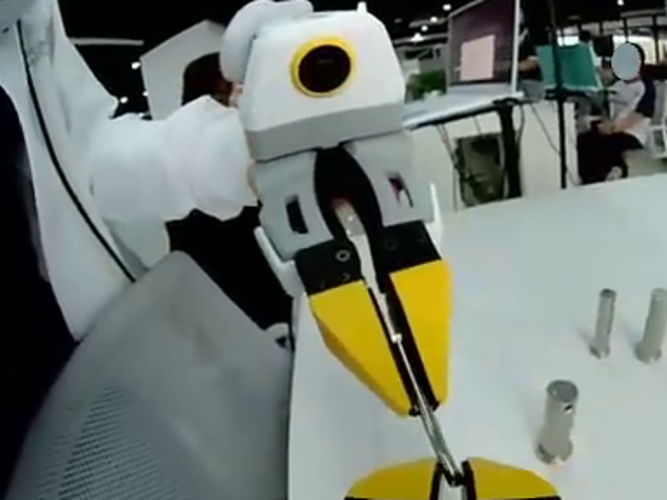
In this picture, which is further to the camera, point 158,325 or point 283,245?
point 158,325

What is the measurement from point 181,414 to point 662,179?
0.873 metres

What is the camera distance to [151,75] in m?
3.771

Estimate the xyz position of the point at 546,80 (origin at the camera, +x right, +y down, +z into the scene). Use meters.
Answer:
(1.065, -0.969, 1.611)

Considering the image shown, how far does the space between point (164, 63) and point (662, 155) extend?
5.019m

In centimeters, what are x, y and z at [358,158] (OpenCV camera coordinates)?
(1.1, -4.3, 17.2)

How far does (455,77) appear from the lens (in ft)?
2.818

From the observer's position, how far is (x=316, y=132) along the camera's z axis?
168 mm

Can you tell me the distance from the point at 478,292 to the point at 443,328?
11.52 inches

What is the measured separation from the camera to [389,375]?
108 mm

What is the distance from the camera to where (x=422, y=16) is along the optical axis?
4731 millimetres

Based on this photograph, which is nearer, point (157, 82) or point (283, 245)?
point (283, 245)

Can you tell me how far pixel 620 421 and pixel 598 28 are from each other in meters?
5.699

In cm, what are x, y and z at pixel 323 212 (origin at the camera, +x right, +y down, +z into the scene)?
(-0.4, -1.6, 15.6)

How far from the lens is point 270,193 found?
165mm

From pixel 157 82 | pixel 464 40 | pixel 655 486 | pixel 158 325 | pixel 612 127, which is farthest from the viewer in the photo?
pixel 157 82

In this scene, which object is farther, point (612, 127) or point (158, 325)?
point (612, 127)

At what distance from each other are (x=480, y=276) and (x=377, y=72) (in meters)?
0.320

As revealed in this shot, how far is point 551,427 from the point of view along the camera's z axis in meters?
0.169

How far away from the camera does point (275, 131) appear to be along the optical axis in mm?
163

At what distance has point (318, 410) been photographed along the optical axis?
11.83 inches

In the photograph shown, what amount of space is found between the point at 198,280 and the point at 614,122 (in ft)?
8.087

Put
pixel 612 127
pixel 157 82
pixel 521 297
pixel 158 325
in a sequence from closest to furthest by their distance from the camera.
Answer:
pixel 158 325, pixel 521 297, pixel 612 127, pixel 157 82
